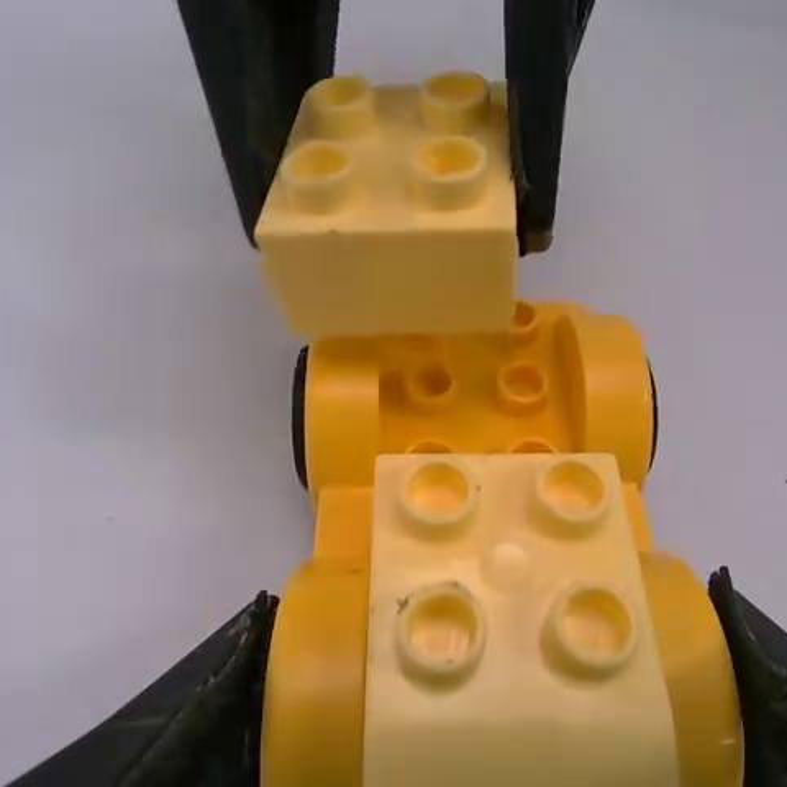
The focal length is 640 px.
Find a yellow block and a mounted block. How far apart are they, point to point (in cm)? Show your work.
Yellow block: at (394, 287), depth ≈ 8.6 cm
Mounted block: at (507, 568), depth ≈ 7.1 cm
Difference across the image ≈ 3.7 cm
Depth difference = 8.6 − 7.1 = 1.5 cm
Distance = √(difference across the image² + depth difference²) = √(3.7² + 1.5²) = 4.0 cm
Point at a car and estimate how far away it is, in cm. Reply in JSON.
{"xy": [341, 418], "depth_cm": 9.5}
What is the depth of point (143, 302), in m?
0.151
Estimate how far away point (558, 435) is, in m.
0.104
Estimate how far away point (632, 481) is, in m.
0.099
